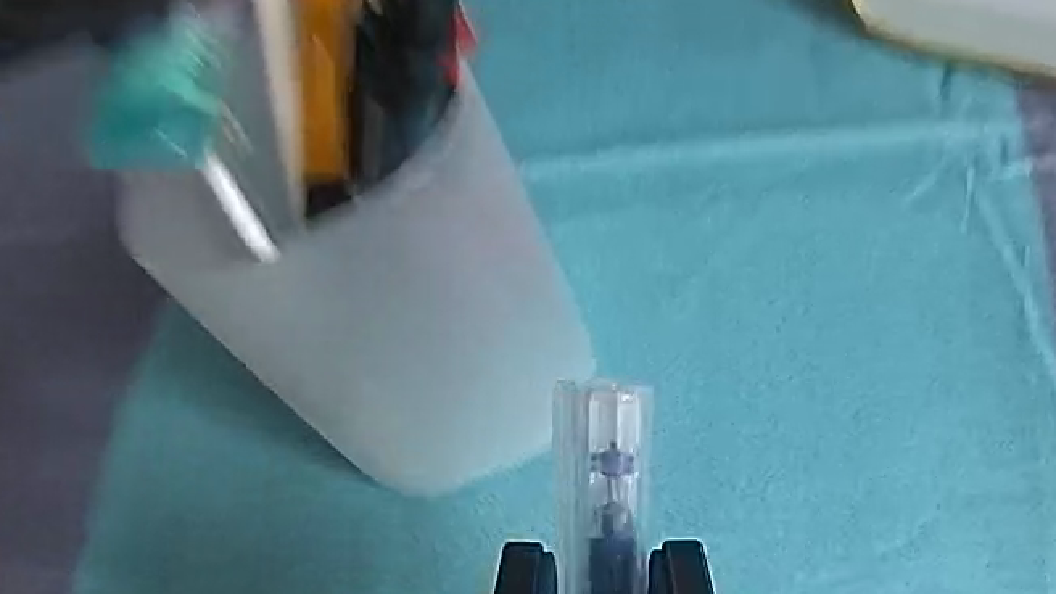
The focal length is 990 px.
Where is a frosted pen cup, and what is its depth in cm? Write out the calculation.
Pixel: (414, 324)
Edge pixels: (233, 353), (541, 230)
Apparent span = sqrt((541 - 233)^2 + (353 - 230)^2) = 332 px
Physical span: about 6.3 cm
Depth = focal length * physical span / apparent span = 990 * 6.3 / 332 = 18.8 cm
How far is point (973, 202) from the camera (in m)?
0.234
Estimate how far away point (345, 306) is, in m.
0.169
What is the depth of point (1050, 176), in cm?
23.2
